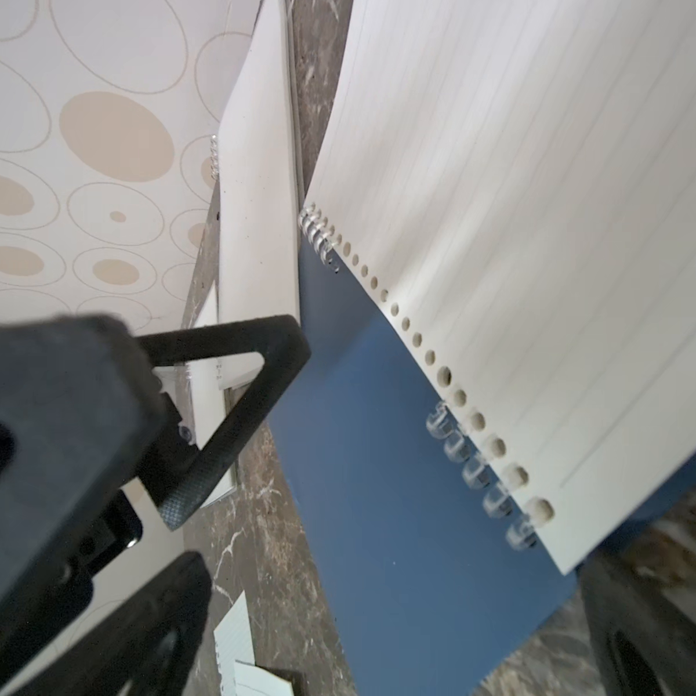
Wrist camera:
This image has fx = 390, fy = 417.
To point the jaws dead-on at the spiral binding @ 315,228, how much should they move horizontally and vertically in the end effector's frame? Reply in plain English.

Roughly 4.8 cm to the left and 4.4 cm up.

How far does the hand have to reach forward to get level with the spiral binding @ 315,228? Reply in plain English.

The spiral binding @ 315,228: 16.6 cm.

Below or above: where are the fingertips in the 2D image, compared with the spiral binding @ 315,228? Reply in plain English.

In the 2D image, the fingertips are below the spiral binding @ 315,228.

